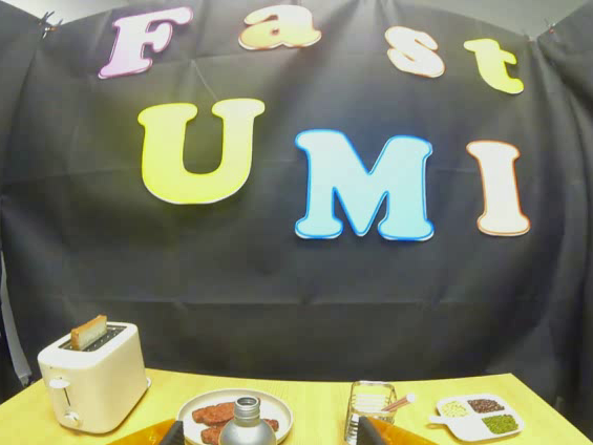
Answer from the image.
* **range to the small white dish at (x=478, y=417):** 0.447 m
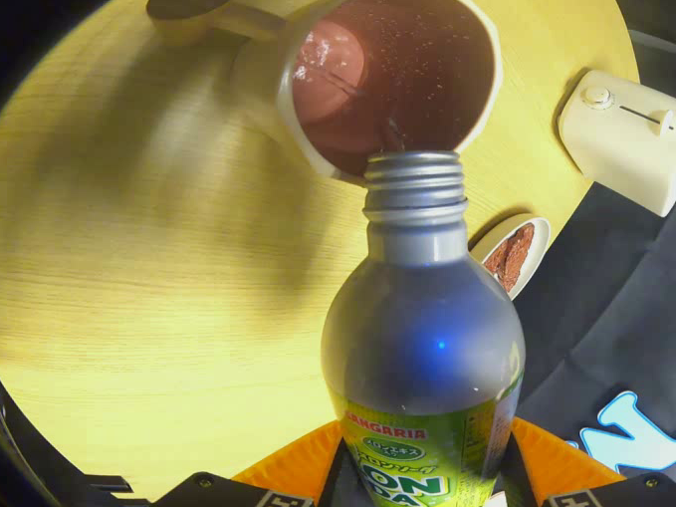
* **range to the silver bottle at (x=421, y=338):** 0.073 m
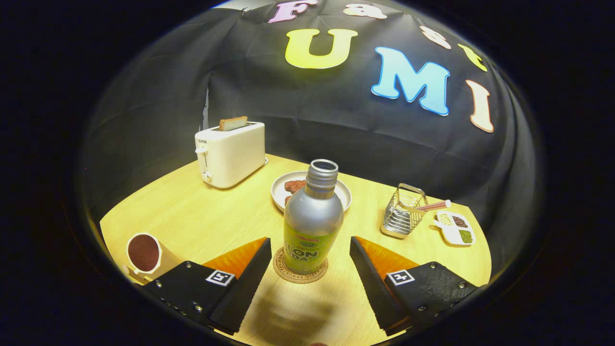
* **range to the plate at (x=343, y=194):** 0.391 m
